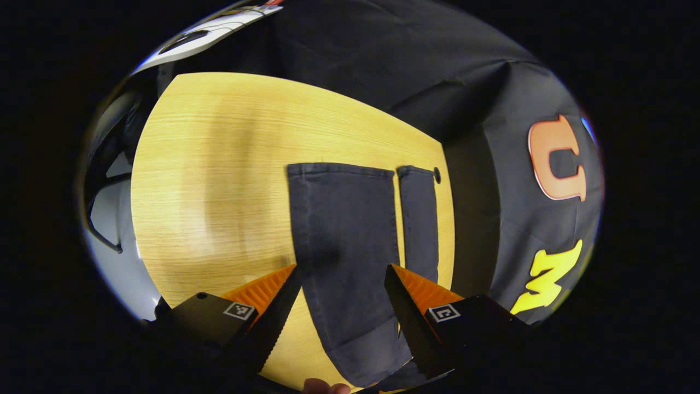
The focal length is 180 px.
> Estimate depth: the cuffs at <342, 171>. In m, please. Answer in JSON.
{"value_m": 0.231}
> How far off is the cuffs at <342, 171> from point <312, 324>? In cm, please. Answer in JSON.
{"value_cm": 24.3}
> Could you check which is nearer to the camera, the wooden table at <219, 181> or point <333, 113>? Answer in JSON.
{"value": "wooden table at <219, 181>"}
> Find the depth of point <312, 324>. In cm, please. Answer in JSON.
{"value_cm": 17.5}
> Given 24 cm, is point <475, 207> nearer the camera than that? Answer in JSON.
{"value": false}
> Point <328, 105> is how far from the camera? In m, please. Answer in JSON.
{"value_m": 0.239}
